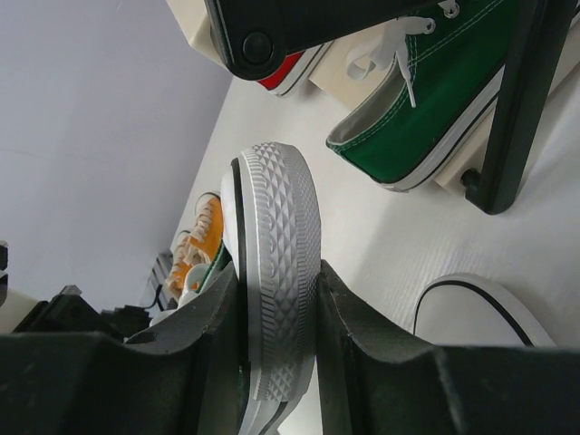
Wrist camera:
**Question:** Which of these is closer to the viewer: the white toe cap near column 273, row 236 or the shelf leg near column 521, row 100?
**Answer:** It looks like the white toe cap is nearer.

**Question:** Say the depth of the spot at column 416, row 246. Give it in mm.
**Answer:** Around 303mm.

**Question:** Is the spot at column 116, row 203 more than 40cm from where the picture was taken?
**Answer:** yep

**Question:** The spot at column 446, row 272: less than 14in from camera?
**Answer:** yep

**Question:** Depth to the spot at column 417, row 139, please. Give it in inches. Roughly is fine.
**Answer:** The spot at column 417, row 139 sits about 10in away.

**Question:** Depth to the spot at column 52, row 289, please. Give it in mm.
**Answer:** Around 798mm.

